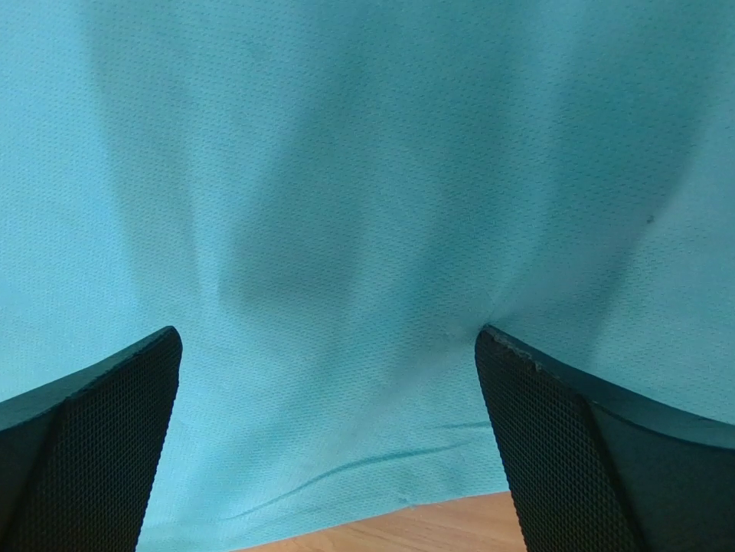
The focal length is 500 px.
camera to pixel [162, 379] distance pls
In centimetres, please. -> 12.8 centimetres
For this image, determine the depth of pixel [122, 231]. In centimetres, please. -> 15.7 centimetres
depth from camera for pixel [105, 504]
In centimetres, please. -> 9.6 centimetres
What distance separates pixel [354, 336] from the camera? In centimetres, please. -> 16.2 centimetres
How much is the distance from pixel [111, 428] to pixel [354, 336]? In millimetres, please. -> 81 millimetres
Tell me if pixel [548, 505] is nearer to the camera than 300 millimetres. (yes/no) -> Yes
